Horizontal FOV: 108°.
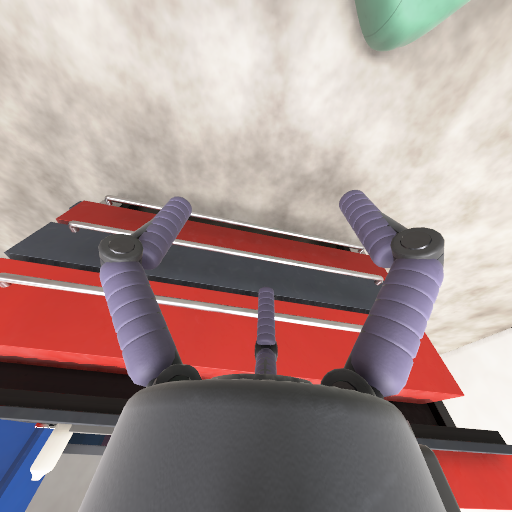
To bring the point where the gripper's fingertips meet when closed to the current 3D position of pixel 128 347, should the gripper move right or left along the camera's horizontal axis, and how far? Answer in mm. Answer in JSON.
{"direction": "left", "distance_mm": 44}

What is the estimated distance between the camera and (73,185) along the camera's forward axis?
103.7 cm

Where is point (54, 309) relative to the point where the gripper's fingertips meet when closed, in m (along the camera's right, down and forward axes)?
(-0.559, 0.158, 0.374)

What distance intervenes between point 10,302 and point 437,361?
4.299 feet

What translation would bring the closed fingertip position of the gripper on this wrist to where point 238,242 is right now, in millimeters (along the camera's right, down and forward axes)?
(-88, -52, 730)

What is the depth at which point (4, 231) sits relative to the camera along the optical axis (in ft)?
4.251

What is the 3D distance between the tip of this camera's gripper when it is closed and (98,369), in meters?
0.707

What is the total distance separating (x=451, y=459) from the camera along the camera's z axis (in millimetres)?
519

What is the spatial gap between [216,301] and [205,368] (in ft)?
0.649

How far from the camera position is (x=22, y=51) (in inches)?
26.89

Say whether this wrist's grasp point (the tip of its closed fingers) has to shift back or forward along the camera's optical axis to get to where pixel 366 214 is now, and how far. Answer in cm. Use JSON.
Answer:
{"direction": "back", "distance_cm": 4.7}

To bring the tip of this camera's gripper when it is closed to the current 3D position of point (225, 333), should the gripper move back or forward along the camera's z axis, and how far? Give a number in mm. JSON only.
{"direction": "forward", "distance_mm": 422}

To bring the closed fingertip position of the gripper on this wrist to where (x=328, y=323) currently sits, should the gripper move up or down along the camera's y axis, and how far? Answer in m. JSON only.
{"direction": "down", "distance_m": 0.204}

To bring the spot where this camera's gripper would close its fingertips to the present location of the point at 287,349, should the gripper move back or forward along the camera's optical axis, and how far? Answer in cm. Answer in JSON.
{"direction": "forward", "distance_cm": 42.5}

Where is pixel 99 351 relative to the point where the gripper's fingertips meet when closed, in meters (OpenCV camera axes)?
(-0.396, 0.249, 0.328)

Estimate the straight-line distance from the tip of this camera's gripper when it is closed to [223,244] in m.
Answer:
0.717

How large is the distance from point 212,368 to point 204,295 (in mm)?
225

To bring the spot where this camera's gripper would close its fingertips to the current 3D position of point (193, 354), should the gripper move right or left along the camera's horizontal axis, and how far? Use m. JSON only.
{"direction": "left", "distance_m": 0.174}

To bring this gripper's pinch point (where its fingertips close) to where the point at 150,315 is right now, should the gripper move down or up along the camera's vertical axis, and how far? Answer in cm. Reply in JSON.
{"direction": "down", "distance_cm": 3.0}

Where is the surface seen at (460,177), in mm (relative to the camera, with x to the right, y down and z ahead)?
(1023, -393, 919)
